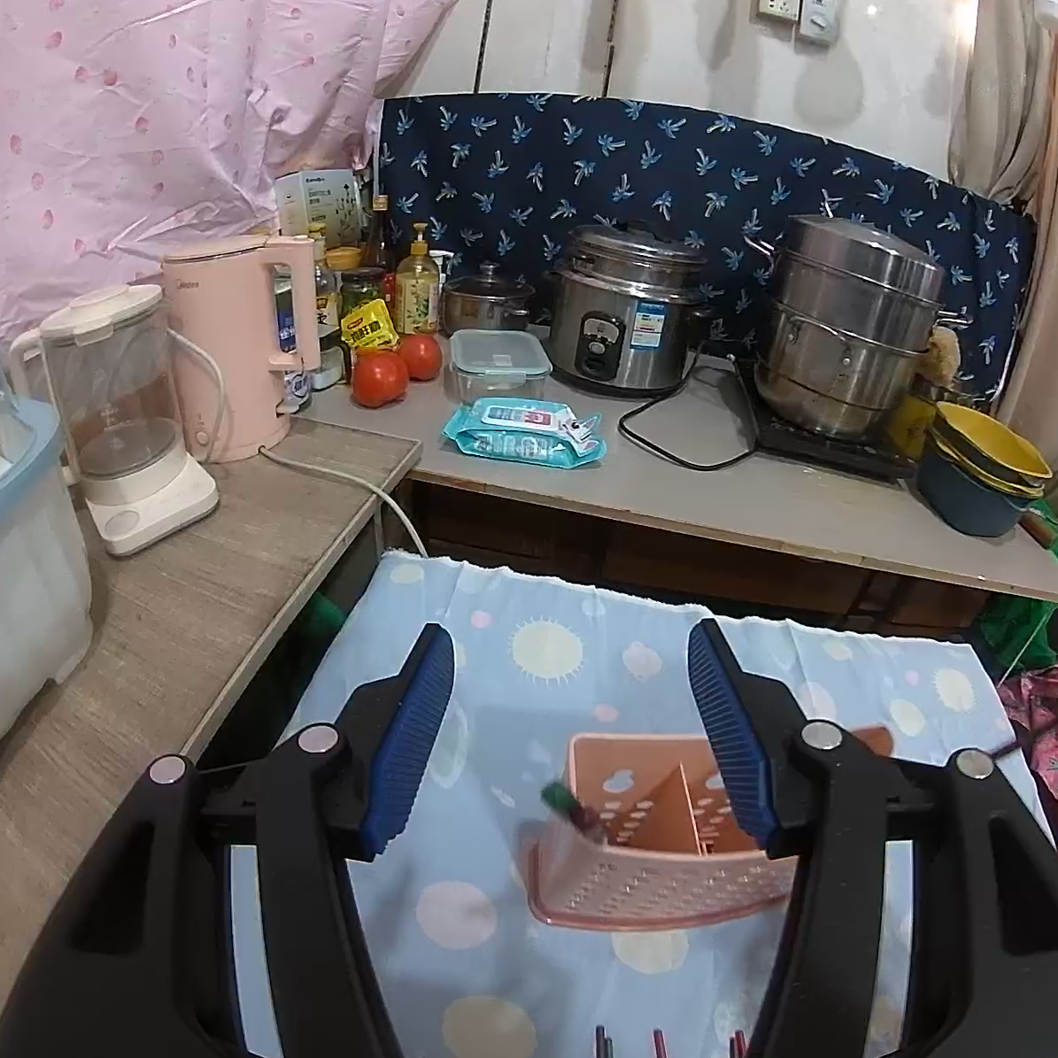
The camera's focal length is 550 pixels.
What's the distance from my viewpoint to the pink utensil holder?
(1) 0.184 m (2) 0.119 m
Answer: (1)
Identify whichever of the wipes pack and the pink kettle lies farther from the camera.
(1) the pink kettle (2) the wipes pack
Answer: (2)
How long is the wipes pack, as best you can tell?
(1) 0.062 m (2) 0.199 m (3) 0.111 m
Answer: (2)
